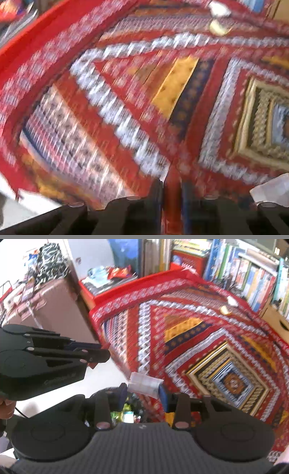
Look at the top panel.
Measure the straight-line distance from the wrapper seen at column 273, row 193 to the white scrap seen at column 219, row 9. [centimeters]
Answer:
57.5
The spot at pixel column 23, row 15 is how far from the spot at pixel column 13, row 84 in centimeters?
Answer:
17.0
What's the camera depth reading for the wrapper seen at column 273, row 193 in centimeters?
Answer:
16.5
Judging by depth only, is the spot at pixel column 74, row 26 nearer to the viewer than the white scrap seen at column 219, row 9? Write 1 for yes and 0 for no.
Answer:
1
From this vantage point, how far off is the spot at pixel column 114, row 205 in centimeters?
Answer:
9.4
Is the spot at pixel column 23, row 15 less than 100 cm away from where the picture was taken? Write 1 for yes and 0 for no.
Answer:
1
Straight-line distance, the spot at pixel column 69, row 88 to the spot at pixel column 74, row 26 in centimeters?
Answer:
16.8
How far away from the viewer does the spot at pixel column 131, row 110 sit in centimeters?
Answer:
39.9
